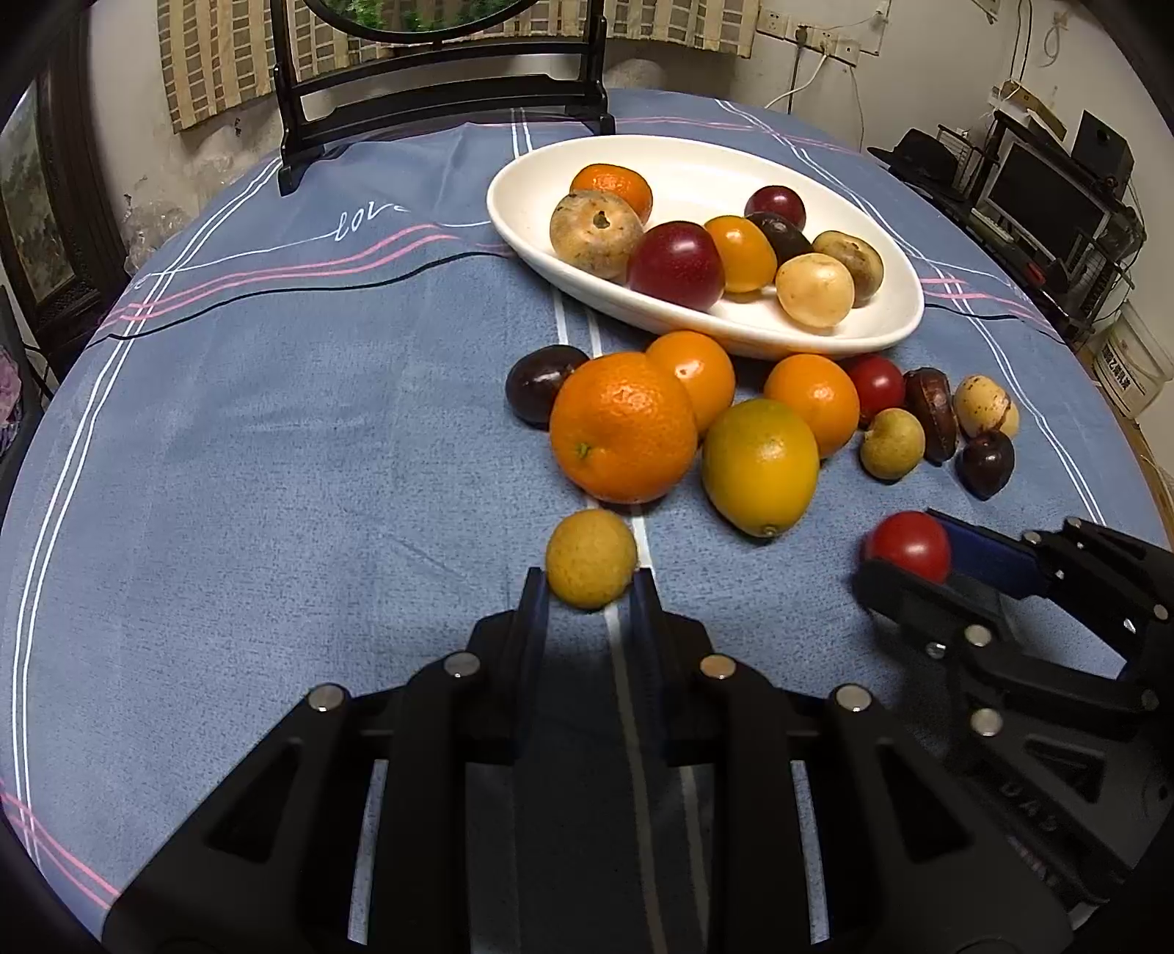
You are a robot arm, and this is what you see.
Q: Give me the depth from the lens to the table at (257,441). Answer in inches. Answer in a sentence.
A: The range from the camera to the table at (257,441) is 5.8 inches.
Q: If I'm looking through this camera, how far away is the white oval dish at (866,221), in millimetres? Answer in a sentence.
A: Looking through the camera, the white oval dish at (866,221) is about 235 millimetres away.
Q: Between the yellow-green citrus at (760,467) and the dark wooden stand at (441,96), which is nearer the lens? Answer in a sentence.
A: Between the dark wooden stand at (441,96) and the yellow-green citrus at (760,467), the one that comes first in depth is the yellow-green citrus.
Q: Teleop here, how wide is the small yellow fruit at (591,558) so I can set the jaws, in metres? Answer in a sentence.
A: From the image, the width of the small yellow fruit at (591,558) is estimated at 0.024 metres.
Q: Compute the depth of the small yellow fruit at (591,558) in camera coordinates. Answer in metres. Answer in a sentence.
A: In camera coordinates, the small yellow fruit at (591,558) has a depth of 0.113 metres.
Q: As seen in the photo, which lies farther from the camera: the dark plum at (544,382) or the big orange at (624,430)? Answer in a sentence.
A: Seen from the camera, of the dark plum at (544,382) and the big orange at (624,430) the further one is the dark plum.
